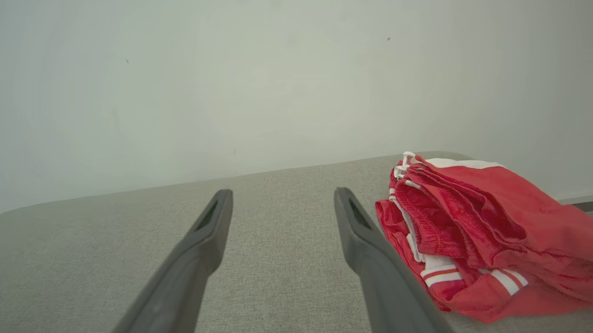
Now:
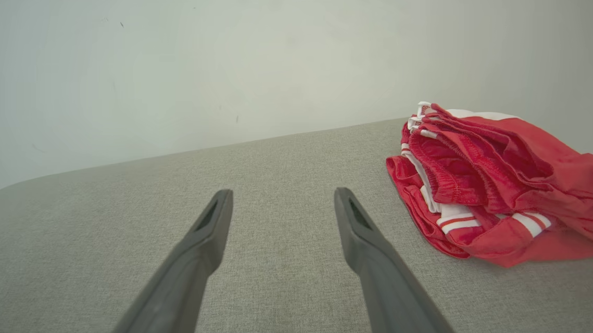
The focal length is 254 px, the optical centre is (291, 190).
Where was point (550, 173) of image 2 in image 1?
[524, 235]
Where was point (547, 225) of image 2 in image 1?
[524, 283]
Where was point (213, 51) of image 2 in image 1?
[214, 88]
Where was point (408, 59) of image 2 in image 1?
[399, 99]
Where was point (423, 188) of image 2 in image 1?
[409, 236]
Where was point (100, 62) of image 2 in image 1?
[104, 95]
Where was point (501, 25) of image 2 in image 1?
[487, 69]
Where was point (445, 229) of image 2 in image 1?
[428, 282]
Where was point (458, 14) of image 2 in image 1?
[446, 58]
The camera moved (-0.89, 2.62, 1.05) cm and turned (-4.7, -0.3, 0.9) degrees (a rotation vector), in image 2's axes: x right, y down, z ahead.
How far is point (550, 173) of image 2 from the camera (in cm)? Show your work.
In image 1: (524, 235)
Lens distortion: too large to triangulate
Estimated depth ~ 16.3 cm
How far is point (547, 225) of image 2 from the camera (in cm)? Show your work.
In image 1: (524, 283)
Lens distortion: too large to triangulate
Estimated depth ~ 17.1 cm
